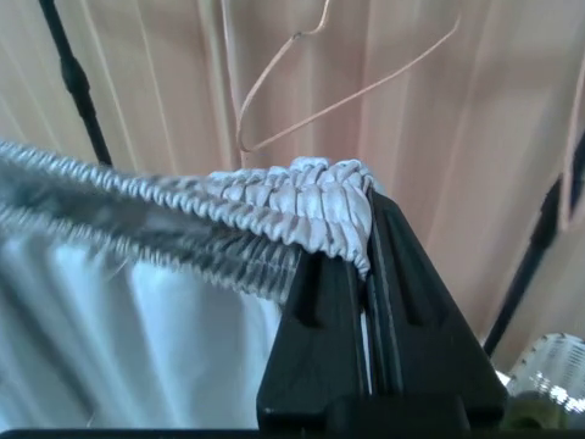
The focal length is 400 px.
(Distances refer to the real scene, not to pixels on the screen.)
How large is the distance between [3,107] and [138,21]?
0.586 metres

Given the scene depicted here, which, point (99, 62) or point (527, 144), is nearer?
point (527, 144)

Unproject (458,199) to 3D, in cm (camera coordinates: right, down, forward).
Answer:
(35.7, -4.3, 82.1)

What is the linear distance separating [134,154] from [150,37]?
34.8 centimetres

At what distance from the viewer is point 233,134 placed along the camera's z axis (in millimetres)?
902

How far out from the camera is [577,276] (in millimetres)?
840

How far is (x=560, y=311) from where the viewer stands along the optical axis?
2.938 feet

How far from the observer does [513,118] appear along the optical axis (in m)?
0.672

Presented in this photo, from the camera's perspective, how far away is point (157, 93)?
885 millimetres

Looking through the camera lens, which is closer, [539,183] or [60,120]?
[539,183]

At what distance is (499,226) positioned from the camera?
82.7 centimetres

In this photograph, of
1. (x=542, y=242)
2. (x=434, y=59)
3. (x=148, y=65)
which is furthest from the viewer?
(x=148, y=65)

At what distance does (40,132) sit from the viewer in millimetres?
1121

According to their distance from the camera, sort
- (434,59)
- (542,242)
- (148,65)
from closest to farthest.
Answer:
1. (542,242)
2. (434,59)
3. (148,65)

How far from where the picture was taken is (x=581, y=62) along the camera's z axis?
57.6cm

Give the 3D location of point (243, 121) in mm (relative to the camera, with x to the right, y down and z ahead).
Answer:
(-103, -212, 869)

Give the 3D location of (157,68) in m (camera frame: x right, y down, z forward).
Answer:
(-0.275, -0.312, 0.847)

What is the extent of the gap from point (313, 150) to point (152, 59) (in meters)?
0.376

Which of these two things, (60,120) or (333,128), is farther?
(60,120)

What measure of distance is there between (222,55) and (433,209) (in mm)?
539

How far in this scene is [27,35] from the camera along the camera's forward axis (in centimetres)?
89.9

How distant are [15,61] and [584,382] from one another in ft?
4.389

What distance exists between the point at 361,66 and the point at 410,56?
86 millimetres
